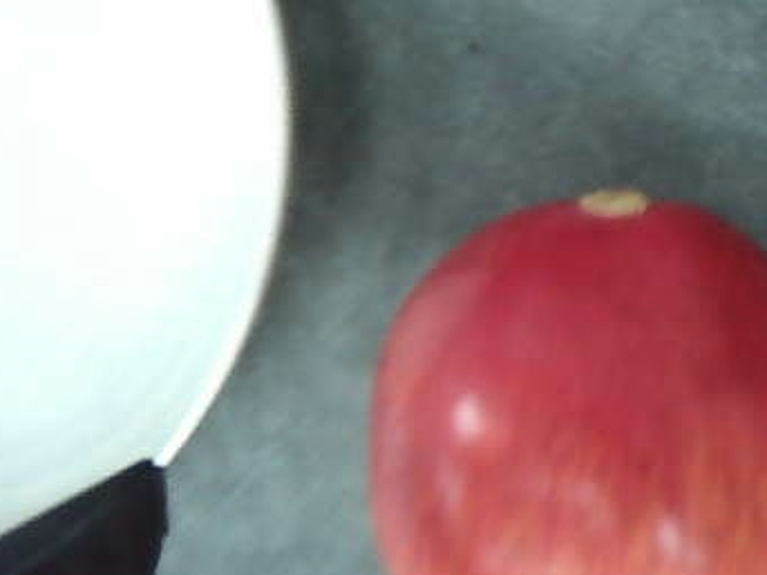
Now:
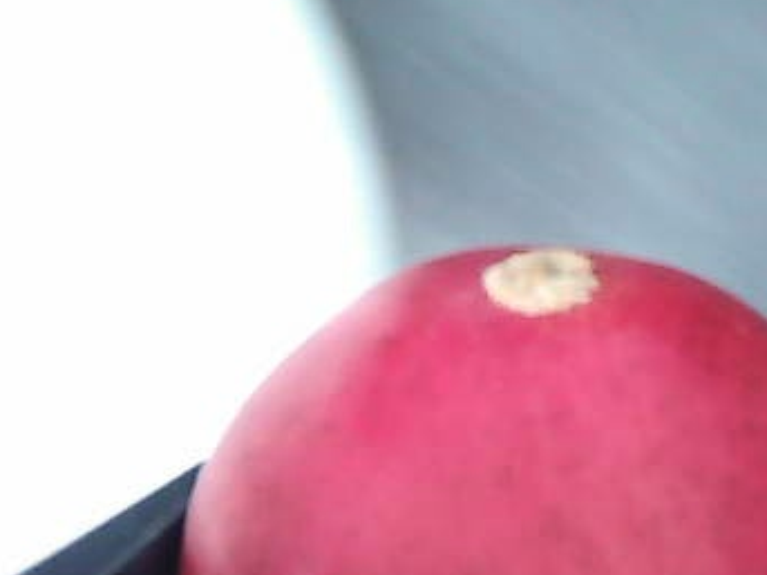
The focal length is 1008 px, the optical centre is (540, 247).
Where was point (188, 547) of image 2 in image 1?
on the gripper
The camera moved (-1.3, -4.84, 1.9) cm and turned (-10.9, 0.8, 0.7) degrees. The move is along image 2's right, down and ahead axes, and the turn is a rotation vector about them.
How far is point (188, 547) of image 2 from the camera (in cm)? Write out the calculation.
In image 1: it moves with the camera, so can't triangulate
Depth by eye ≈ 9.2 cm
